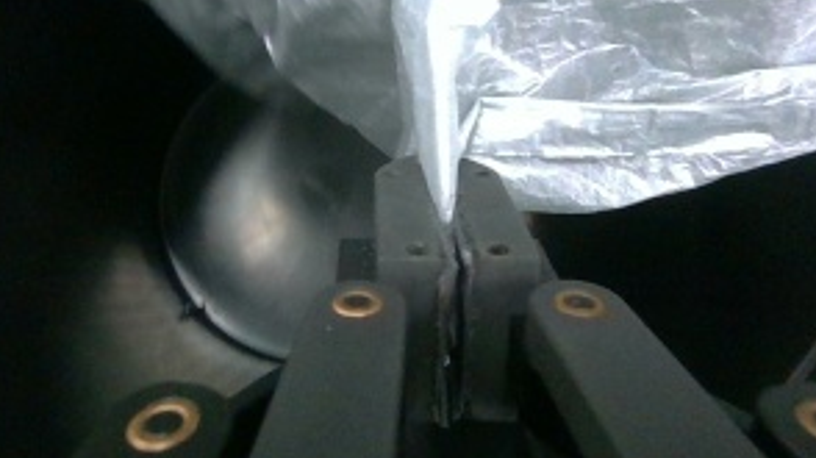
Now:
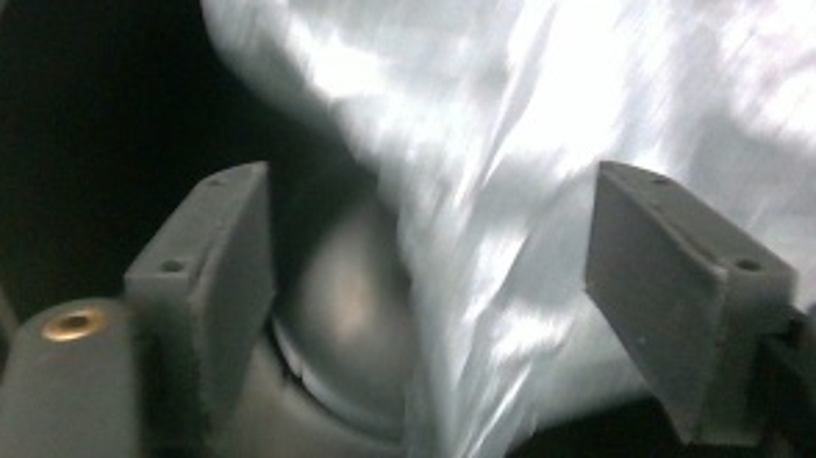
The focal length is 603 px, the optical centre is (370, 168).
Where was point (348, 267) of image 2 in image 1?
[250, 189]
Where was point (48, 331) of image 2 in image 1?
on the gripper
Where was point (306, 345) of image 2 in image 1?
[209, 279]
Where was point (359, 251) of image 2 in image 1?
[263, 168]
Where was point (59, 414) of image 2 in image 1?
on the gripper
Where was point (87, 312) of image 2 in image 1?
on the gripper
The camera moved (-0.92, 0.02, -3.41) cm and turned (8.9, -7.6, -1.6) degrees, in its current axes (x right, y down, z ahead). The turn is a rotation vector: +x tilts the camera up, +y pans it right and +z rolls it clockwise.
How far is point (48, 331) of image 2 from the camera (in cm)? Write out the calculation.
Same point in image 1: it moves with the camera, so can't triangulate
Estimated depth ≈ 6.4 cm
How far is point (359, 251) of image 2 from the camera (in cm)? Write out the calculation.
Same point in image 1: (263, 168)
Lens distortion: small
Corrected for the turn = (263, 168) rotated by (-8.9, 7.6, 1.6) degrees = (342, 260)
Shift in x = 342 − 359 = -17 px
Pixels from centre = 342 − 370 = -28 px
Depth = (focal length × move right − pixels from centre × move ahead) / shift = (603 × (-0.92) − (-28) × (-3.41)) / (-17) = (-554.76 − 95.48) / (-17) = -650.24 / (-17) = 38.2 cm
